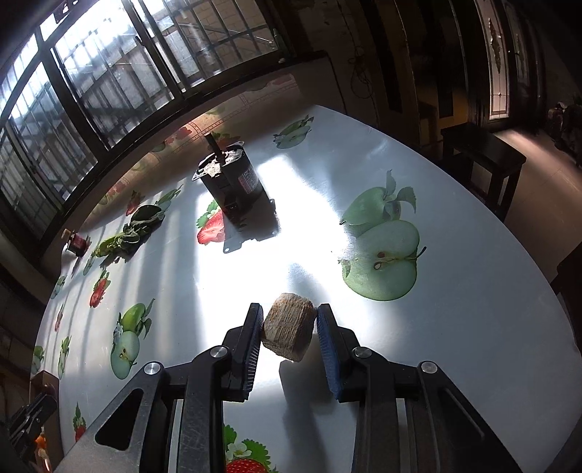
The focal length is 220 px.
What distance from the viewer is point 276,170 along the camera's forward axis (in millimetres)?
272

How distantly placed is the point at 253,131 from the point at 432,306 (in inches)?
17.07

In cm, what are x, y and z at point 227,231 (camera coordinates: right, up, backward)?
(-6.4, 2.1, -22.9)

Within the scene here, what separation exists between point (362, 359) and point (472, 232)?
9.0 centimetres

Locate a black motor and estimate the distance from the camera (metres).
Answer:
[232,185], 0.221 metres

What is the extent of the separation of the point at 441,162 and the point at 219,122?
97.0 centimetres

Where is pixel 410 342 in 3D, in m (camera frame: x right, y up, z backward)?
(0.068, -0.050, -0.102)

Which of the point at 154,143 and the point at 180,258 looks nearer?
the point at 180,258

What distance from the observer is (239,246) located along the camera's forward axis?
8.14 inches

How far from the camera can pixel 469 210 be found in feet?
0.307

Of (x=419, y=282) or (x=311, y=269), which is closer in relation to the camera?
(x=419, y=282)

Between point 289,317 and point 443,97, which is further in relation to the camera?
point 443,97

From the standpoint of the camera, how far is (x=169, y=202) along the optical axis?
1.147 feet

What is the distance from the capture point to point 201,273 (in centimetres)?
20.2

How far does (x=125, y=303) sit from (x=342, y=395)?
27.3 cm

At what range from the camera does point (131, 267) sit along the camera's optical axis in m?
0.268

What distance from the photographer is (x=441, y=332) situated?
0.094m

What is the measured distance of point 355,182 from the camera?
184mm
